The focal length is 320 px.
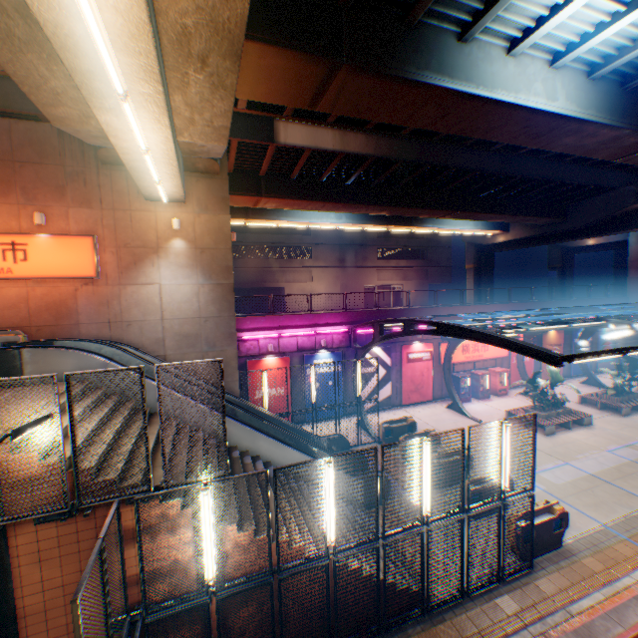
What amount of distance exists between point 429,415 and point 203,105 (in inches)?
818

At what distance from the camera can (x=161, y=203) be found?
1328 centimetres

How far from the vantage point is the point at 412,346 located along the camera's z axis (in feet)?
75.0

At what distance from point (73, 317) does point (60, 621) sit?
1004 centimetres

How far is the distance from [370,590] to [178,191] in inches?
547

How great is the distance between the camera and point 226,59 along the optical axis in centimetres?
616

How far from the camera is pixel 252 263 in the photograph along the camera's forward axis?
3912cm

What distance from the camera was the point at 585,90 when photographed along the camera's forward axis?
1038 cm

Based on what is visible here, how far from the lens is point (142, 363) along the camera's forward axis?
1124 centimetres

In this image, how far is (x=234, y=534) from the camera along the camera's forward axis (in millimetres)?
6738

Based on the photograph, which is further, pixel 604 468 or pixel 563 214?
pixel 563 214

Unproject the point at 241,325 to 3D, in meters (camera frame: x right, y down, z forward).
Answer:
(-4.58, 0.38, 18.89)

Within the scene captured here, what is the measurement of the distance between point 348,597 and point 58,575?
5967mm

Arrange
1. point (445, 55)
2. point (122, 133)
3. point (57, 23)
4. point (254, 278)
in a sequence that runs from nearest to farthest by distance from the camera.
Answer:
point (57, 23), point (122, 133), point (445, 55), point (254, 278)

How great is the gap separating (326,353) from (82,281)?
1326 centimetres

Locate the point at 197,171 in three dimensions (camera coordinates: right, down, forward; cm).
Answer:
(-515, -625, 1355)

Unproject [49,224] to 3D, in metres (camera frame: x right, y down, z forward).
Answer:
(-10.20, -3.56, 12.06)

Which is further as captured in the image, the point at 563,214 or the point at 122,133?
the point at 563,214

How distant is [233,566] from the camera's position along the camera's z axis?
21.3 feet

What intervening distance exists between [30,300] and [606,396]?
32570 mm

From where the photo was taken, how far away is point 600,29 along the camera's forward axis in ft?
28.0

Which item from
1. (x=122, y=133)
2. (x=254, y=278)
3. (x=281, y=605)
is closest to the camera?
(x=281, y=605)
